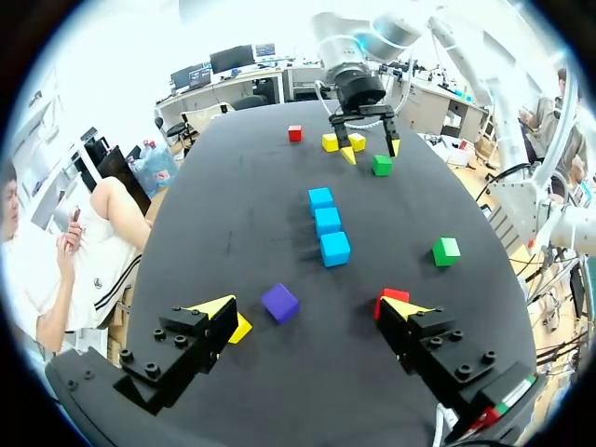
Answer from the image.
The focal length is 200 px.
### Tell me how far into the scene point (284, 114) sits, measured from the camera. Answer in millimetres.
575 mm

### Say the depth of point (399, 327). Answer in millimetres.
75 mm

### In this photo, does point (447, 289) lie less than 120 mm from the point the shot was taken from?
nope

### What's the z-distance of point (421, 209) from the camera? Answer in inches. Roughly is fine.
12 in

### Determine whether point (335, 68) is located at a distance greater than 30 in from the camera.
nope

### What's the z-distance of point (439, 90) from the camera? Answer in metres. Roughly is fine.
1.35 m

